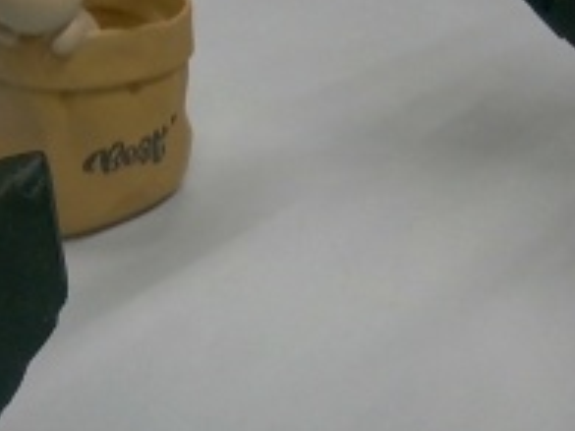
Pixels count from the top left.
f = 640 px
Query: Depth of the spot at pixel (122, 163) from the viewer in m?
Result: 0.229 metres
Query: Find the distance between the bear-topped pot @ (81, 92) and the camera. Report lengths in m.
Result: 0.207 metres
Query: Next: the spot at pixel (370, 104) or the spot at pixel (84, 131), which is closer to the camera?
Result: the spot at pixel (84, 131)
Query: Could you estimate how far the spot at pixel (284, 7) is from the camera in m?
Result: 0.468 metres
